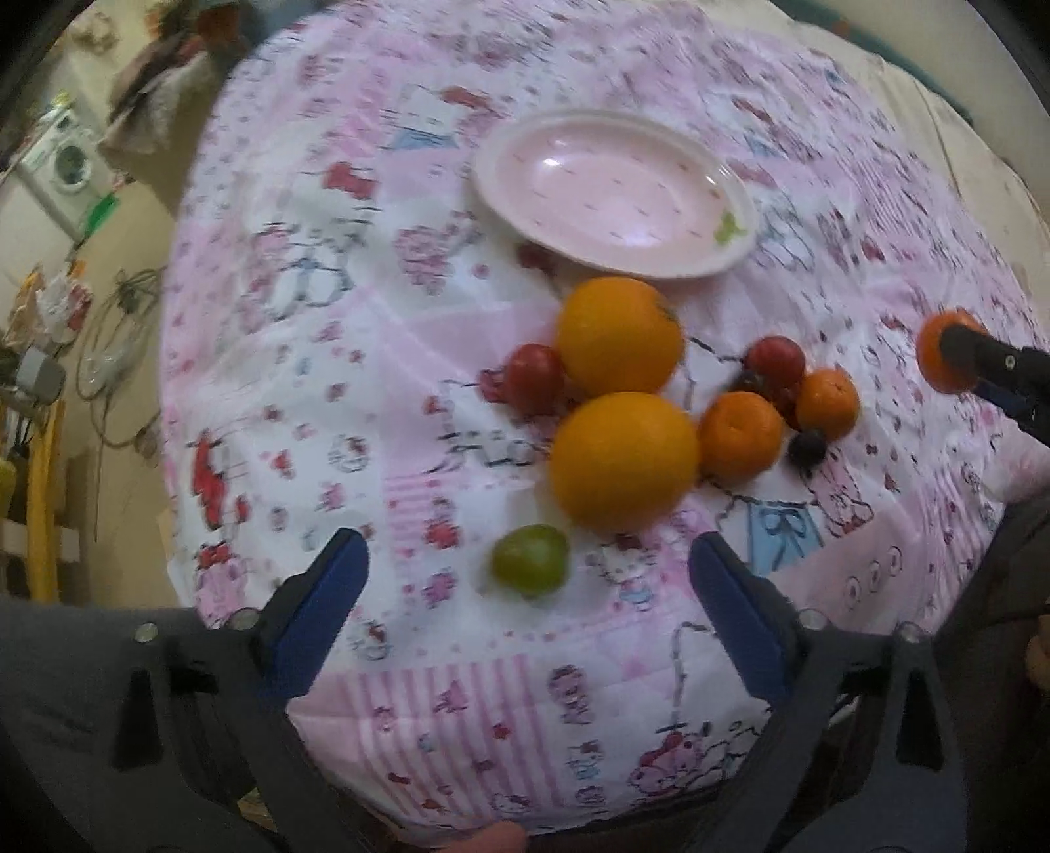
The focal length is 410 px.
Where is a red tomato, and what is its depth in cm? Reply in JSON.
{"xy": [533, 377], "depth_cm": 18.1}
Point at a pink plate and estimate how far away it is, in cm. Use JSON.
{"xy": [614, 191], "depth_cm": 25.9}
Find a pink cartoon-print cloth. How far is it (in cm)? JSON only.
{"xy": [348, 303], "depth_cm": 19.4}
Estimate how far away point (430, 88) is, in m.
0.28
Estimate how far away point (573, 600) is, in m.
0.16
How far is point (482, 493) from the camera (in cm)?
17.4
